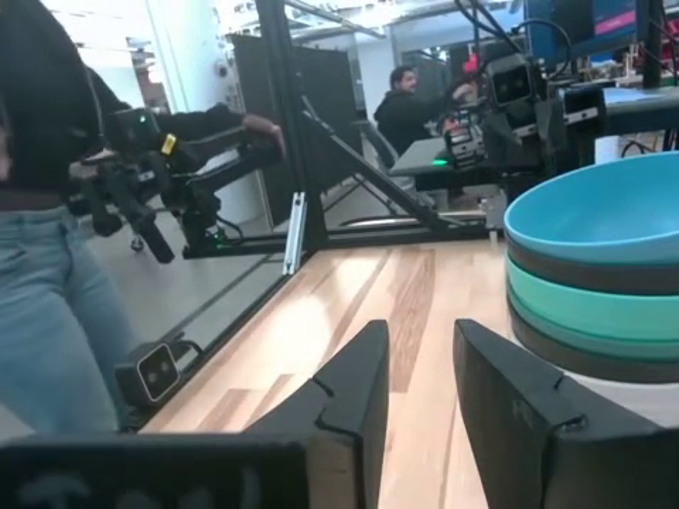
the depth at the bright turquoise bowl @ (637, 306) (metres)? 0.226 m.
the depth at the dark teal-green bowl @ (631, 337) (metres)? 0.235 m.
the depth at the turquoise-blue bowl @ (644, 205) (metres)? 0.322 m.
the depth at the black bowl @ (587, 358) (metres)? 0.255 m.
